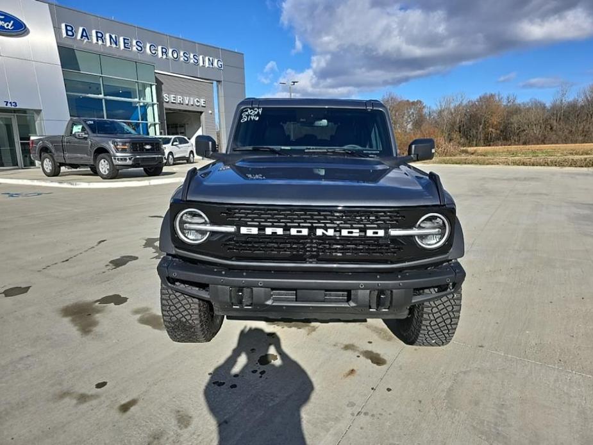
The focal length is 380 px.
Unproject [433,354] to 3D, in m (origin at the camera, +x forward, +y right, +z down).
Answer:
(2.77, 0.98, 0.95)

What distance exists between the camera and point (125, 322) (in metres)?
3.24

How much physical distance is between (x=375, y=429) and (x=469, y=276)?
2.76 metres

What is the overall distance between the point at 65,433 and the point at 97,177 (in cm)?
1401

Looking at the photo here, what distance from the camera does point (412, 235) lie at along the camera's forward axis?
2303 millimetres

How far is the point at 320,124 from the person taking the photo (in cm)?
380

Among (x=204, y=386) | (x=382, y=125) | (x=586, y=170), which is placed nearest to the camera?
(x=204, y=386)

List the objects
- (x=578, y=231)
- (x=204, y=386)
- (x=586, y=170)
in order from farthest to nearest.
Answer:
(x=586, y=170) > (x=578, y=231) > (x=204, y=386)

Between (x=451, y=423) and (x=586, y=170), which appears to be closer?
(x=451, y=423)

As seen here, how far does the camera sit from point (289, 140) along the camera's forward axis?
12.2 ft

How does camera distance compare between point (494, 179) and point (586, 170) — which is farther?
point (586, 170)

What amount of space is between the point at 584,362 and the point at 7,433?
3.55 metres

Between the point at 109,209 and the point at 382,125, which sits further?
the point at 109,209

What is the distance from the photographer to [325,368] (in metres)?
2.60

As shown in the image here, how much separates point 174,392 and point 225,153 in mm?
2104

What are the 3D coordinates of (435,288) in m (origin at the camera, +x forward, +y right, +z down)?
(2.41, 0.87, 0.42)

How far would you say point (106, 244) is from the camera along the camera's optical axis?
5586mm

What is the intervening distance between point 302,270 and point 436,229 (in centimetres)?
86

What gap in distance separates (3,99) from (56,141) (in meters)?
6.20

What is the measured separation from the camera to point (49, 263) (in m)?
4.73

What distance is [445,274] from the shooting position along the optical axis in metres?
2.33

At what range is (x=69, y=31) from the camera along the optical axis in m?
22.4

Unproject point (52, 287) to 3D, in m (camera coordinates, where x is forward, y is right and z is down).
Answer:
(3.98, -2.52, 0.67)
